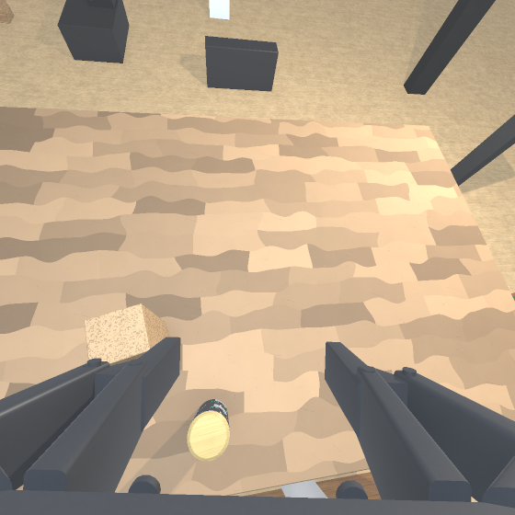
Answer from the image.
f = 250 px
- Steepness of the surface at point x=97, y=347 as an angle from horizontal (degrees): 0
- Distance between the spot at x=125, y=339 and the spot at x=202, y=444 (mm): 160
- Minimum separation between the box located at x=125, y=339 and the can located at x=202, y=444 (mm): 98
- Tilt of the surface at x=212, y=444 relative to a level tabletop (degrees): 0
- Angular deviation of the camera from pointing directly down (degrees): 24
